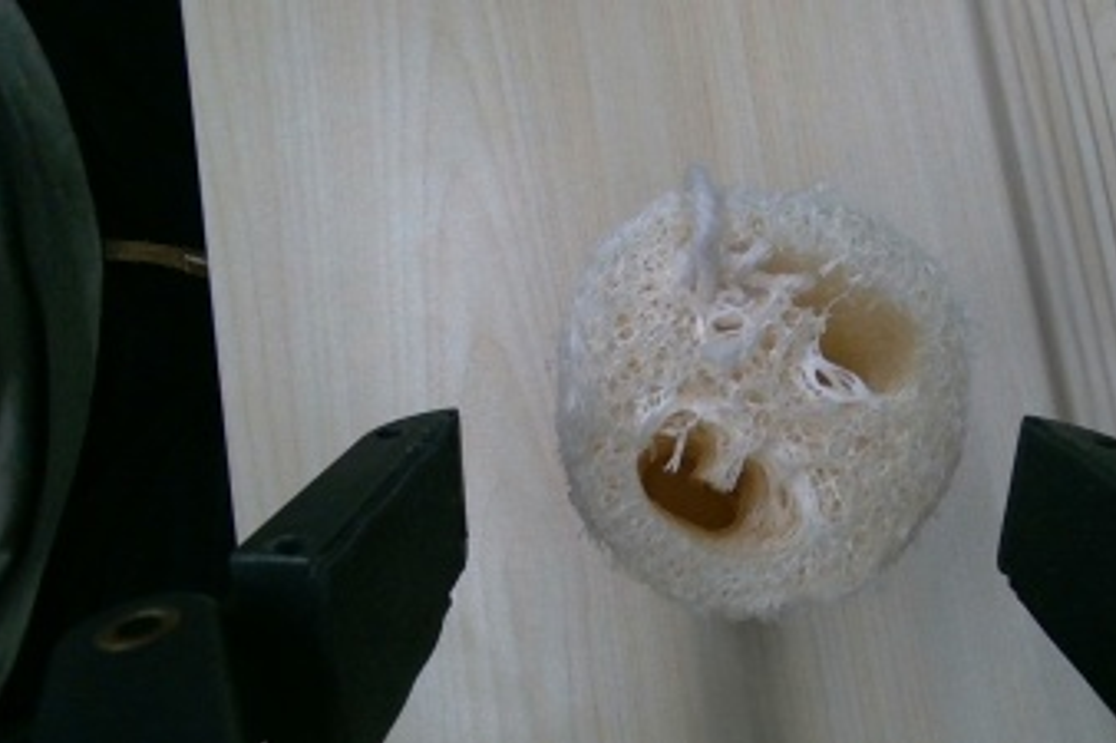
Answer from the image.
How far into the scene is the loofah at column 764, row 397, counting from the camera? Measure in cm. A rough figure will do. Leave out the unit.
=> 10
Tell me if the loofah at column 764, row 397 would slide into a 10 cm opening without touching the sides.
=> Yes
